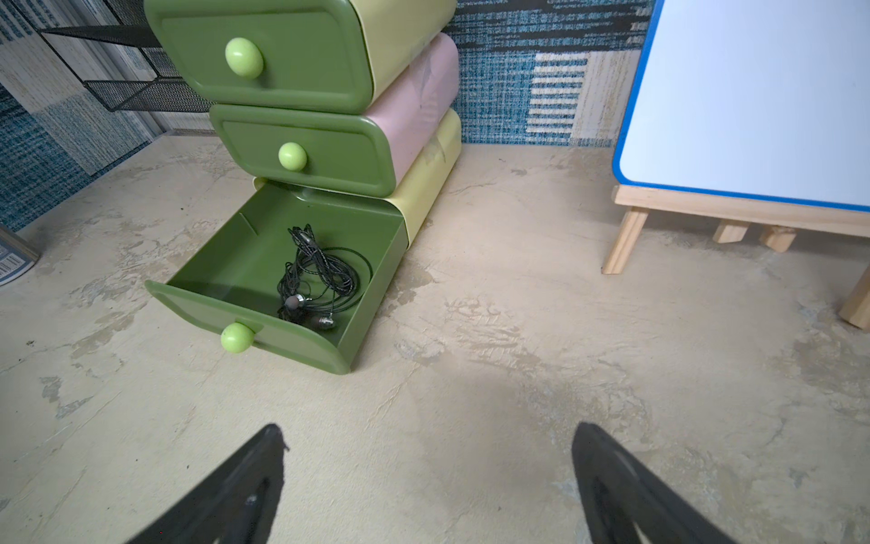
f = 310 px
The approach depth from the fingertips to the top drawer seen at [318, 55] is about 19.4 cm.
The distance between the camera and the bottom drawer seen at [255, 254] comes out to 36.9 cm.
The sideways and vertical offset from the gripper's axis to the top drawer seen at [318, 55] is 8.1 cm to the left and 11.8 cm up.
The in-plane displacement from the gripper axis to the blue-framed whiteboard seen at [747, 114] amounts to 22.9 cm to the right and 8.3 cm up.
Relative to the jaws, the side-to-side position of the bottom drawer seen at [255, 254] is 21.4 cm to the left.
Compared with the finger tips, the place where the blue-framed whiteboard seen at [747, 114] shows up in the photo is higher.
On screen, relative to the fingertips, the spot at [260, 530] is lower.
